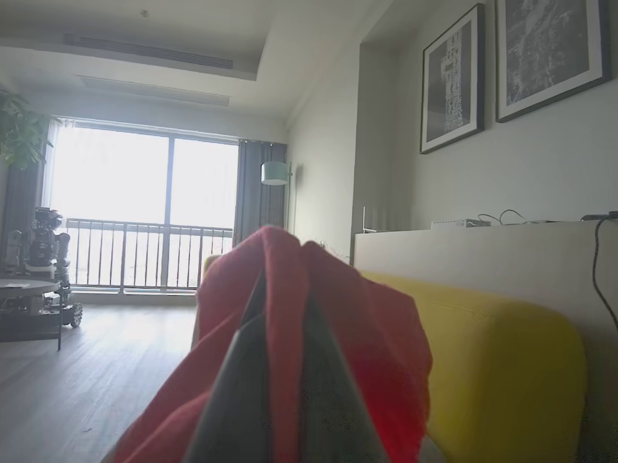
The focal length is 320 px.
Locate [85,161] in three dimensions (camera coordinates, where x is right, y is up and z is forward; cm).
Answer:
(-230.8, 72.4, 300.1)

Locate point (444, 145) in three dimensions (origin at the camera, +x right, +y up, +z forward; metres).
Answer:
(0.662, 0.424, 1.594)

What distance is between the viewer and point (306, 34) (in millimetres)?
2219

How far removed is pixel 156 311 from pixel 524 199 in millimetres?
2988

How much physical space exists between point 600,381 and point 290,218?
2.835m

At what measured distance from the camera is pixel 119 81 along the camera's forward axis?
2828 millimetres

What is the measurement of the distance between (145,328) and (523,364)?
8.266 feet

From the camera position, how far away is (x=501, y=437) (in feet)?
2.239

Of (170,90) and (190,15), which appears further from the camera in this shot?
(170,90)

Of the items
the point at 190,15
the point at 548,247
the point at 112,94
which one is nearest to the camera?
the point at 548,247

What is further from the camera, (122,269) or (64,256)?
(122,269)

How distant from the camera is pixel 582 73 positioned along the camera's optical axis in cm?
98.6

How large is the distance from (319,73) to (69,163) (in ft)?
8.649

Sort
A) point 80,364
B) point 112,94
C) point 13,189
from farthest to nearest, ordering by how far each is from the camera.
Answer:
point 112,94
point 13,189
point 80,364

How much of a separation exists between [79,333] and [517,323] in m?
2.654

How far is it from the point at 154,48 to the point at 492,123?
263.0 cm

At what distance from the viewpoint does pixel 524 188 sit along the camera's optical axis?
3.967 feet

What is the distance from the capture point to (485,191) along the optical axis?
54.17 inches

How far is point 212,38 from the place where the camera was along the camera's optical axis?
242.6 centimetres

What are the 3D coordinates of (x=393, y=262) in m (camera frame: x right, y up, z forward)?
(0.405, -0.148, 1.589)

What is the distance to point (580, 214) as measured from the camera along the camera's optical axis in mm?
1026

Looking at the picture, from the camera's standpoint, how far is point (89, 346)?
1.953 meters

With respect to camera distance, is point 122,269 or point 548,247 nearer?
point 548,247
